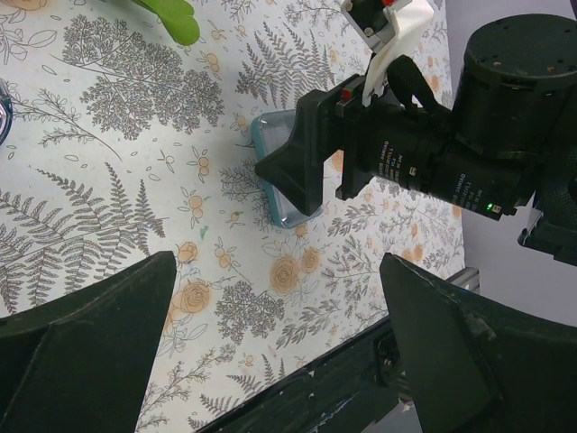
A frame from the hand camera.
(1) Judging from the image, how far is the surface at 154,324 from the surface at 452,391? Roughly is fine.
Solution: 97 millimetres
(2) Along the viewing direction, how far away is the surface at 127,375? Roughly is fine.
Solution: 105 millimetres
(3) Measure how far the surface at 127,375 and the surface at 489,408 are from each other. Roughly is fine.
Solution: 96 millimetres
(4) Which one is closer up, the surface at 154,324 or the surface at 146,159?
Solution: the surface at 154,324
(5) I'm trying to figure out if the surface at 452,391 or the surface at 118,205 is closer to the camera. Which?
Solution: the surface at 452,391
